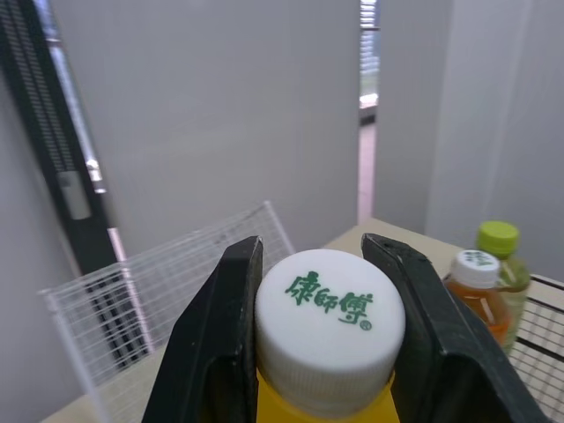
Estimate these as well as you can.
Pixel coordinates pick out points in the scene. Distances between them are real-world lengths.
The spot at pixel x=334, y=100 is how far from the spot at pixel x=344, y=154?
14.5cm.
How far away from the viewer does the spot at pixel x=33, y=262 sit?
51.4cm.
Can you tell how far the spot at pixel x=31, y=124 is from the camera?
46.1cm.
